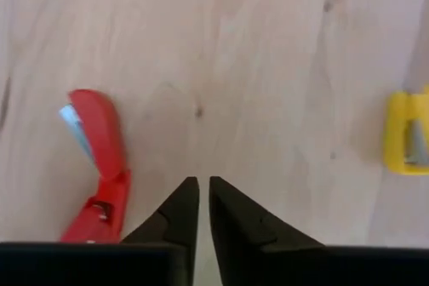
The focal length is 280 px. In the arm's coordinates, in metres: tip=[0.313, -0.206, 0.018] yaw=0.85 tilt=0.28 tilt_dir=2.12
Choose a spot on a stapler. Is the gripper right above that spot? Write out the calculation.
Stapler: at (102, 186)
Where the gripper would land: (192, 175)
Gap right in the picture ≈ -0.041 m
Gap up in the picture ≈ -0.002 m
Picture right, in the arm's axes = (cos(yaw), sin(yaw)) = (cos(0.85), sin(0.85)) = (0.660, 0.751)
Picture up, in the arm's axes = (-sin(yaw), cos(yaw)) = (-0.751, 0.660)
Move = gap right × picture right + gap up × picture up = -0.041 × (0.660, 0.751) + (-0.002) × (-0.751, 0.660) = (-0.026, -0.032) m
Target = tip + move = (0.313, -0.206) + (-0.026, -0.032) = (0.287, -0.238) m
Distance to move = √((-0.026)² + (-0.032)²) = 0.041 m
Lined up (within 0.02 m)? 0.041 ≥ 0.02, so no
